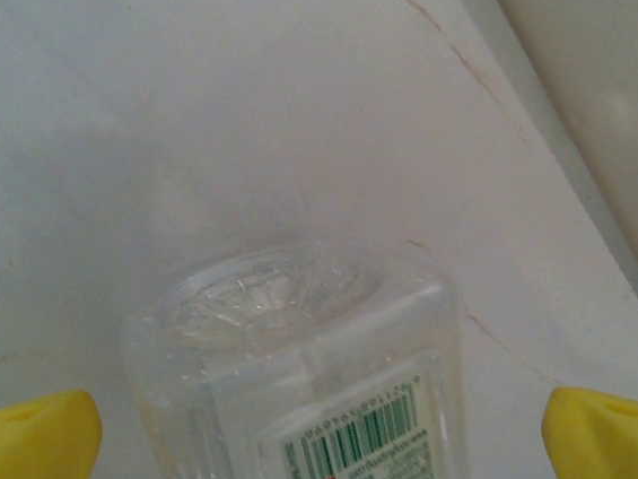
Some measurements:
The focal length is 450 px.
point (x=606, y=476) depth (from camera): 7 centimeters.
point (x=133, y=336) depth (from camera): 11 centimeters.
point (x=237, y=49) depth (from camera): 11 centimeters.
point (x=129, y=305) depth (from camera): 11 centimeters.
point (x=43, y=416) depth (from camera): 8 centimeters.
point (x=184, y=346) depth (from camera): 11 centimeters.
